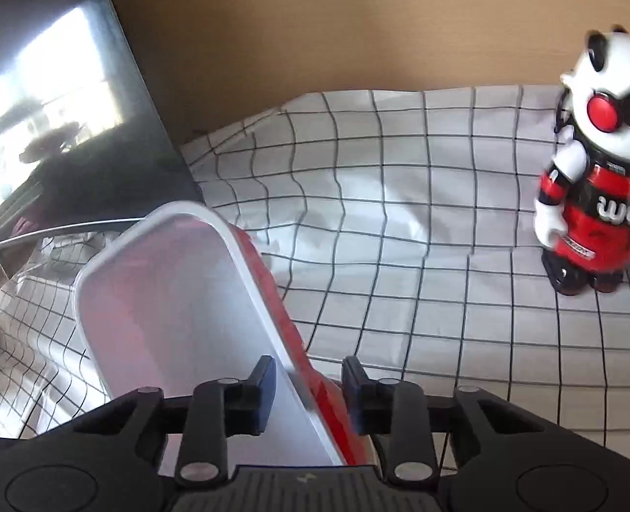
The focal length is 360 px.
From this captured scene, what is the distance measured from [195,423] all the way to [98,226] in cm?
49.0

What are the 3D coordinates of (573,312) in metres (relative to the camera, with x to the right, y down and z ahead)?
(0.249, 0.049, 0.281)

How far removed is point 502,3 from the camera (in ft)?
0.734

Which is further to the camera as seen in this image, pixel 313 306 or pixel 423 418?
pixel 313 306

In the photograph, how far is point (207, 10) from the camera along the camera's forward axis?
0.308 metres

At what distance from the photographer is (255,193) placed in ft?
1.381

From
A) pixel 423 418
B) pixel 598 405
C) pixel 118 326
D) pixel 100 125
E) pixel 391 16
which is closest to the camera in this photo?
pixel 423 418

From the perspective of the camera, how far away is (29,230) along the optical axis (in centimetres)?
55.2

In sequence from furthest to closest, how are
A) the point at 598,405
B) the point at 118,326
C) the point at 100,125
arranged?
the point at 100,125, the point at 598,405, the point at 118,326

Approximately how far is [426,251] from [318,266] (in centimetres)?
11.6

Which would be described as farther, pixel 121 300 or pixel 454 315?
pixel 454 315

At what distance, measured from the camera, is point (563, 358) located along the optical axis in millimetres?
258

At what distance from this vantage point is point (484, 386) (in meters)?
0.269

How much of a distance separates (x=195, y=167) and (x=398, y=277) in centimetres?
27.0

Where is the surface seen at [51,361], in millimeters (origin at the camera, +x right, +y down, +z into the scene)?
(-394, 151, 420)

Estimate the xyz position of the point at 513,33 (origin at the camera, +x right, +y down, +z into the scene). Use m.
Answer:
(0.175, -0.199, 0.241)

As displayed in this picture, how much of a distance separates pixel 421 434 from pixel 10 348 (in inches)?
29.23

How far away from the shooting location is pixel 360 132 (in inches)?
14.62

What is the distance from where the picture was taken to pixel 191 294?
154mm

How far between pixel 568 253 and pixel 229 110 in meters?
0.386

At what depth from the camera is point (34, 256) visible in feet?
2.211

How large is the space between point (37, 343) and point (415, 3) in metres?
0.651
